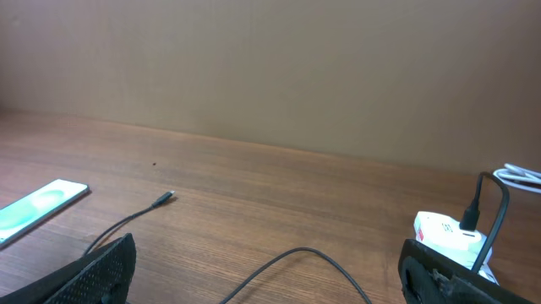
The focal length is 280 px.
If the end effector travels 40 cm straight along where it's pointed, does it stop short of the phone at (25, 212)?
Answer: nope
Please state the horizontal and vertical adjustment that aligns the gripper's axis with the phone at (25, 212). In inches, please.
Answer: You'd move 13.4 in left and 6.5 in down.
